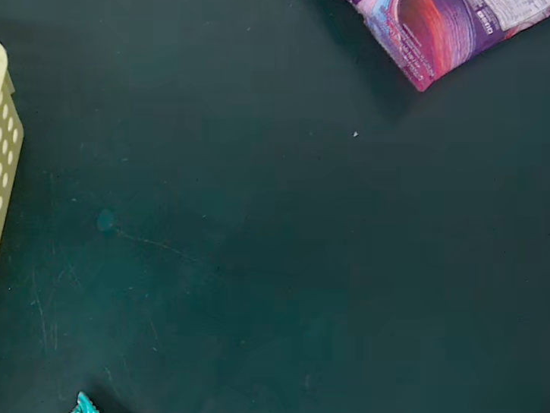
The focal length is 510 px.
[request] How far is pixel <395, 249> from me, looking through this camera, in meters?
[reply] 0.375
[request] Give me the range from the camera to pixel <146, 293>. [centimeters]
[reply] 32.1
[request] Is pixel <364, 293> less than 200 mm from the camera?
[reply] no
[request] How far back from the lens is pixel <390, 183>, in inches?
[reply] 15.4
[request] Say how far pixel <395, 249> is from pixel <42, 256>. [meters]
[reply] 0.232
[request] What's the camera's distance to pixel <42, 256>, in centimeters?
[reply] 30.8
